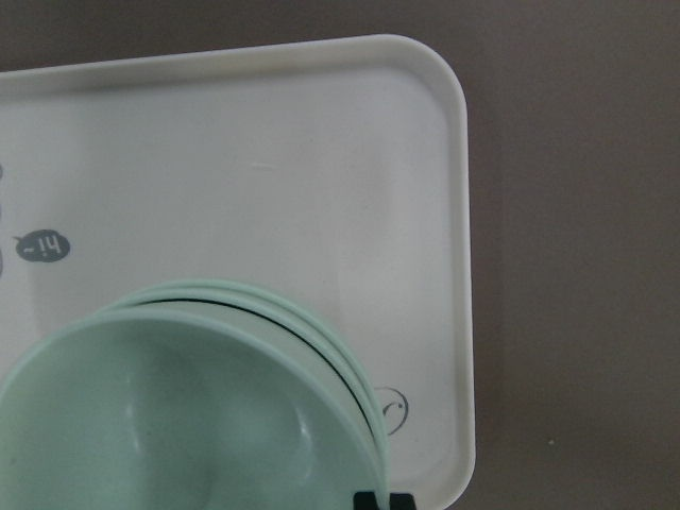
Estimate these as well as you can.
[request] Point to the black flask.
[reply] no black flask visible
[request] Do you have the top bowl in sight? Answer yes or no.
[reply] yes
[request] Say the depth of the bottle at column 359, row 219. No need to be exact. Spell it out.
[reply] can't see any bottle
